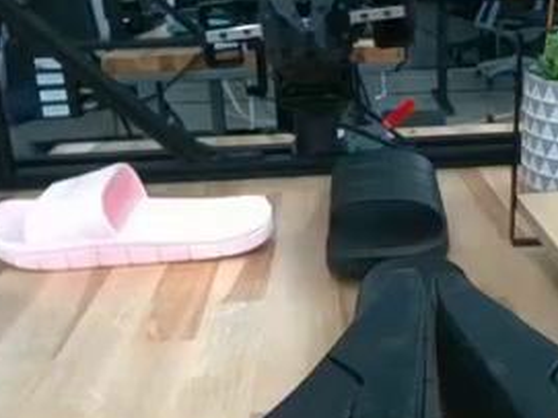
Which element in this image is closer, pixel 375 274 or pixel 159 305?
pixel 375 274

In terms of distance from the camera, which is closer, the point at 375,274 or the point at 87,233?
the point at 375,274

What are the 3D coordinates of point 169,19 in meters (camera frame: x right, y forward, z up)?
(-0.348, 2.255, 0.622)

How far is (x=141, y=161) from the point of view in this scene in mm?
798

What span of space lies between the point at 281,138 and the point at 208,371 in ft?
1.578

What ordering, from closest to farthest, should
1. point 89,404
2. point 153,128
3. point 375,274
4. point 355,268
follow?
point 89,404 < point 375,274 < point 355,268 < point 153,128

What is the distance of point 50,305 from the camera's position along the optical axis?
1.721 ft

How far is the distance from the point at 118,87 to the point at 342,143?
0.250 meters

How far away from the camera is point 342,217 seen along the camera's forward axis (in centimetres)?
54.6

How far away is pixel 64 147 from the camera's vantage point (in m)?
0.913

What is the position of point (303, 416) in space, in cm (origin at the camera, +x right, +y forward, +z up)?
(0.3, 6.4, -1.9)

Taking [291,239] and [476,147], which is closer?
[291,239]

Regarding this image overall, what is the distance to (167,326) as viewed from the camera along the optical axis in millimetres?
482

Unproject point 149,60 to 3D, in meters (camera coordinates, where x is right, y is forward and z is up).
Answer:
(-0.318, 1.741, 0.374)

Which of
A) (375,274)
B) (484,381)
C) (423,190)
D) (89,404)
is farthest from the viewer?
(423,190)

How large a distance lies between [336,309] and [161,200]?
0.754 feet

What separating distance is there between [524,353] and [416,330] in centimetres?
1.4

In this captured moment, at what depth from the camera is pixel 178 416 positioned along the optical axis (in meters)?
0.388

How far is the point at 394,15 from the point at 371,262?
0.734 feet

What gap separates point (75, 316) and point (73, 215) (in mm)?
100

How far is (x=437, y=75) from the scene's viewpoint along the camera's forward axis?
15.581 ft

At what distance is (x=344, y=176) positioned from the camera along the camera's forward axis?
594 millimetres

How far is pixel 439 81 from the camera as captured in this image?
4.643 metres
